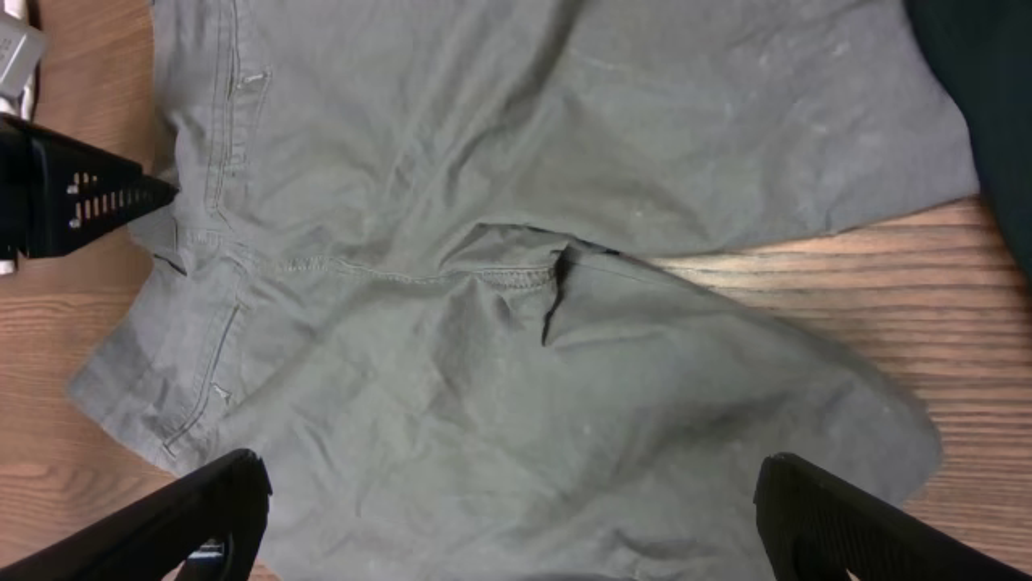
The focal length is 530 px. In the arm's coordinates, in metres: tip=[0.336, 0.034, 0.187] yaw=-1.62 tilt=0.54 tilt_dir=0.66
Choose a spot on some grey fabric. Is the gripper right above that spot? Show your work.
Grey fabric: at (513, 405)
Spot straight below the gripper: (647, 346)
Offset right in the picture ~ -0.076 m
Offset up in the picture ~ -0.040 m
Picture right, in the arm's axes = (cos(yaw), sin(yaw)) = (cos(-1.62), sin(-1.62)) = (-0.049, -0.999)
Picture up, in the arm's axes = (-sin(yaw), cos(yaw)) = (0.999, -0.049)
Move = offset right * picture right + offset up * picture up = -0.076 * (-0.049, -0.999) + (-0.040) * (0.999, -0.049) = (-0.036, 0.078) m
Target = tip + move = (0.336, 0.034) + (-0.036, 0.078) = (0.300, 0.112) m
Distance to move = sqrt((-0.036)**2 + 0.078**2) = 0.086 m
Lined up (within 0.02 m)? 0.086 >= 0.02, so no
